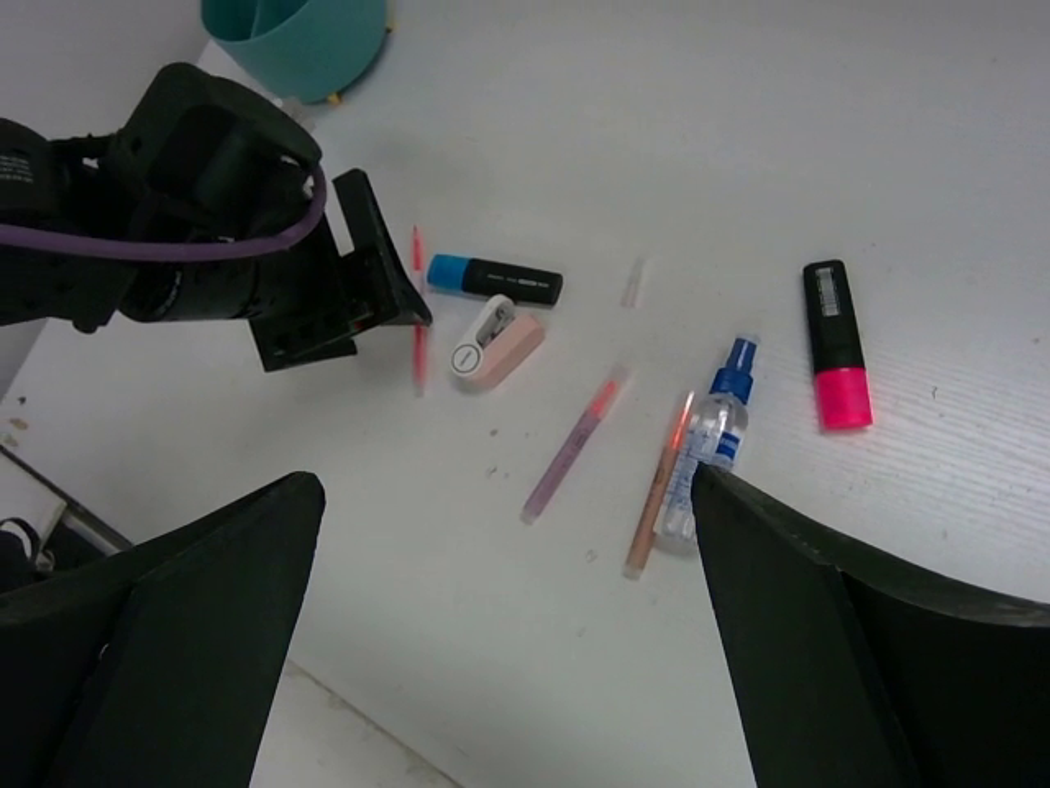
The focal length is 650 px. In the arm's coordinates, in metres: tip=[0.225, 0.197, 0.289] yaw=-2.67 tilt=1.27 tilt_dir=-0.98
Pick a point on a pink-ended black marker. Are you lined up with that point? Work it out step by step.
Pink-ended black marker: at (840, 376)
Spot straight below the gripper: (677, 583)
Gap right in the picture ≈ 0.106 m
Gap up in the picture ≈ 0.108 m
Picture right, in the arm's axes = (cos(yaw), sin(yaw)) = (cos(-2.67), sin(-2.67)) = (-0.891, -0.454)
Picture up, in the arm's axes = (-sin(yaw), cos(yaw)) = (0.454, -0.891)
Move = gap right * picture right + gap up * picture up = 0.106 * (-0.891, -0.454) + 0.108 * (0.454, -0.891) = (-0.045, -0.144) m
Target = tip + move = (0.225, 0.197) + (-0.045, -0.144) = (0.180, 0.053) m
Length of the move = sqrt((-0.045)^2 + (-0.144)^2) = 0.151 m
Lined up (within 0.02 m)? 0.151 >= 0.02, so no
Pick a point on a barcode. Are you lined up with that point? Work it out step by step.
Barcode: at (826, 283)
Spot straight below the gripper: (677, 583)
Gap right in the picture ≈ 0.107 m
Gap up in the picture ≈ 0.169 m
Picture right, in the arm's axes = (cos(yaw), sin(yaw)) = (cos(-2.67), sin(-2.67)) = (-0.891, -0.454)
Picture up, in the arm's axes = (-sin(yaw), cos(yaw)) = (0.454, -0.891)
Move = gap right * picture right + gap up * picture up = 0.107 * (-0.891, -0.454) + 0.169 * (0.454, -0.891) = (-0.019, -0.199) m
Target = tip + move = (0.225, 0.197) + (-0.019, -0.199) = (0.206, -0.002) m
Length of the move = sqrt((-0.019)^2 + (-0.199)^2) = 0.200 m
Lined up (within 0.02 m)? 0.200 >= 0.02, so no
